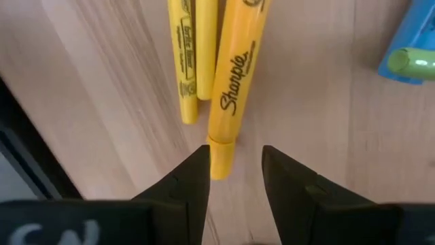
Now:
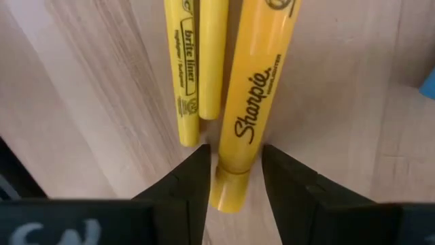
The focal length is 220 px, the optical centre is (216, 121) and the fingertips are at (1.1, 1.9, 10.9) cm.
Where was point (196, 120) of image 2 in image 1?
[195, 100]
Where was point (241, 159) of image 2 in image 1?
[226, 129]
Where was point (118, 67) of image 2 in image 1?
[132, 59]
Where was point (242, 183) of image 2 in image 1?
[229, 151]
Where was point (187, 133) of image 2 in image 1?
[188, 111]
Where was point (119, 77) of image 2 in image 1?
[132, 68]
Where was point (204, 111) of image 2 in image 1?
[201, 92]
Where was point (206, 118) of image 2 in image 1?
[202, 99]
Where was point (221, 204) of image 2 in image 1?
[212, 170]
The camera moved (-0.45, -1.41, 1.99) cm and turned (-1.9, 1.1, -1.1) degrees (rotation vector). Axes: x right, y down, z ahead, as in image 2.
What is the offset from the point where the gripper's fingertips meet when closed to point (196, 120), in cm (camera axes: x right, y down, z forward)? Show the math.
Same point in image 1: (195, 100)
Lens distortion: small
With the camera's turn undone = (195, 100) rotated by (1.9, -1.1, 1.1) degrees = (191, 92)
Disparity in y = 92 - 120 = -28 px
Pixels from centre = 92 - 121 = -29 px
Depth = (focal length · move down - pixels from centre · move ahead) / disparity = (220 · (-1.41) - (-29) · 1.99) / (-28) = (-310.2 - (-57.71)) / (-28) = -252.49 / (-28) = 9.0 cm
Right of the camera = (x - centre x) · depth / focal length = (196 - 216) · 9.0 / 220 = -0.8 cm
Down from the camera = (y - centre y) · depth / focal length = (120 - 121) · 9.0 / 220 = 0.0 cm
From the fingertips = (right, down, depth) - fingertips = (-0.8, 0.0, 9.0) - (1.1, 1.9, 10.9) = (-1.9, -1.9, -1.9) cm
Between the fingers? no
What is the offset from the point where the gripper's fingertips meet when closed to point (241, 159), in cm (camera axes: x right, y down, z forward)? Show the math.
Same point in image 1: (226, 129)
Lens distortion: small
With the camera's turn undone = (226, 129) rotated by (1.9, -1.1, 1.1) degrees = (222, 122)
Disparity in y = 122 - 159 = -37 px
Pixels from centre = 122 - 121 = 1 px
Depth = (focal length · move down - pixels from centre · move ahead) / disparity = (220 · (-1.41) - 1 · 1.99) / (-37) = (-310.2 - 1.99) / (-37) = -312.19 / (-37) = 8.4 cm
Right of the camera = (x - centre x) · depth / focal length = (241 - 216) · 8.4 / 220 = 1.0 cm
Down from the camera = (y - centre y) · depth / focal length = (159 - 121) · 8.4 / 220 = 1.5 cm
From the fingertips = (right, down, depth) - fingertips = (1.0, 1.5, 8.4) - (1.1, 1.9, 10.9) = (-0.1, -0.4, -2.5) cm
Between the fingers? maybe
